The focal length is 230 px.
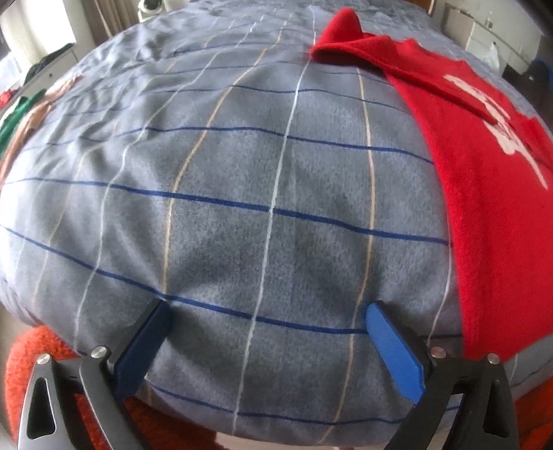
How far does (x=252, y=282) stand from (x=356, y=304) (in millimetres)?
46

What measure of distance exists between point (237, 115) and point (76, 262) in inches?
5.20

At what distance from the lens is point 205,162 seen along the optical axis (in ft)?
0.38

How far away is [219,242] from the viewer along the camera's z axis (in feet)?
0.33

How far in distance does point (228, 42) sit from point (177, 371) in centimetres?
34.5

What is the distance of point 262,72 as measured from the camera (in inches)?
6.42

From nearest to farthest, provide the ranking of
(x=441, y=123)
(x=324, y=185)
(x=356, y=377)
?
(x=356, y=377) < (x=324, y=185) < (x=441, y=123)

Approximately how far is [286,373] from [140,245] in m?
0.09

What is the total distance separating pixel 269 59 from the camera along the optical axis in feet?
0.59

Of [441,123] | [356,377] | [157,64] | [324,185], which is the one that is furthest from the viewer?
[157,64]

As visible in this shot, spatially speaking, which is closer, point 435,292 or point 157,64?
point 435,292

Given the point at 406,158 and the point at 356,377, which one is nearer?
the point at 356,377

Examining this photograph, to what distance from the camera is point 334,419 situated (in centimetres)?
7.8

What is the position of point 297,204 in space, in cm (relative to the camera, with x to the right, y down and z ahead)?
(1.0, -0.9, 10.5)

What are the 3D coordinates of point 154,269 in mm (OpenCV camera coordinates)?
(-56, 20, 95)

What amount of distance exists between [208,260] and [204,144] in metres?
0.07

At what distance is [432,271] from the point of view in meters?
0.09

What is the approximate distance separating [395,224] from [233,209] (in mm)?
77

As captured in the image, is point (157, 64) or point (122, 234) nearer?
point (122, 234)

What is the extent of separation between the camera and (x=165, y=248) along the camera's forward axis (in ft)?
0.32

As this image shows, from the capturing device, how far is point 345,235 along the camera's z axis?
10.0 cm

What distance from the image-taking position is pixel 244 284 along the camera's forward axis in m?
0.09

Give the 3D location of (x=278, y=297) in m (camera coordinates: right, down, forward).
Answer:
(0.001, 0.030, 0.093)
